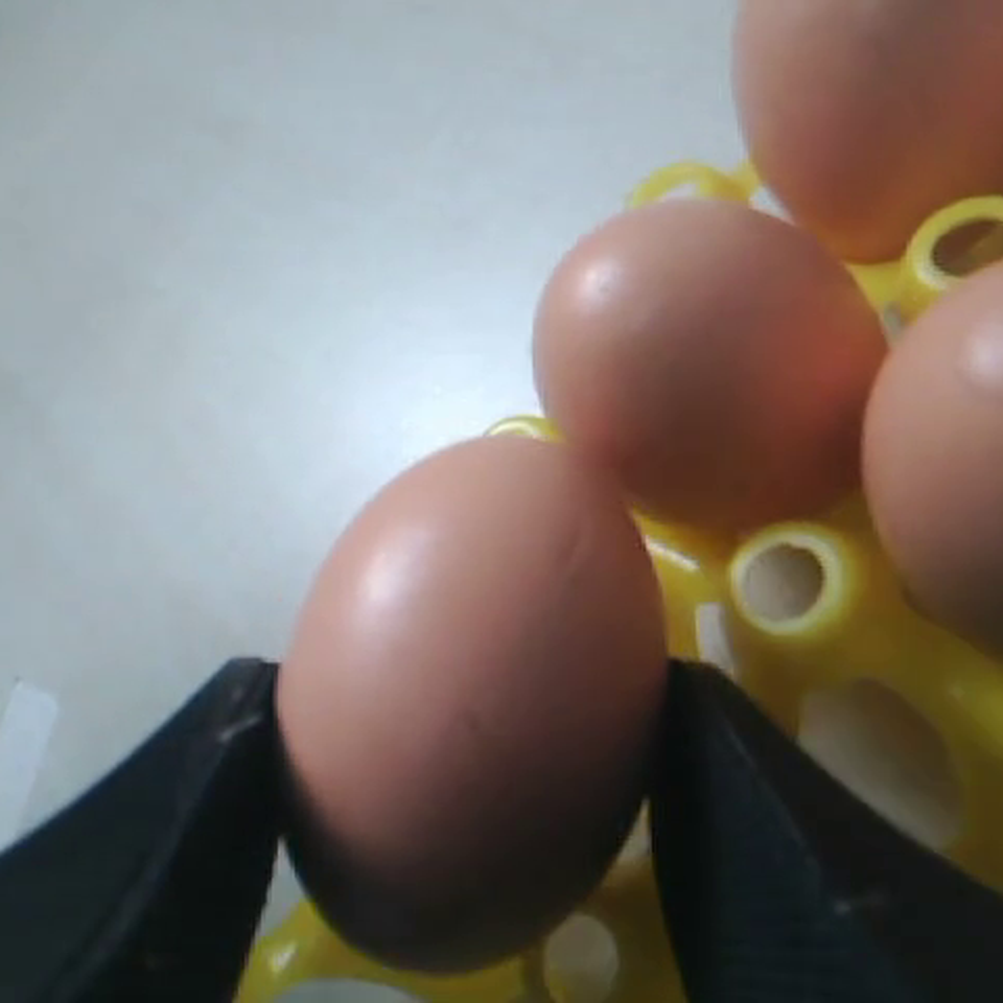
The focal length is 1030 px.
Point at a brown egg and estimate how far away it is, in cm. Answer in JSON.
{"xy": [471, 680], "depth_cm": 9.4}
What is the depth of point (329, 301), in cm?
27.1
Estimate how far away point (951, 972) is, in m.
0.06
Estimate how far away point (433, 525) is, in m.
0.10
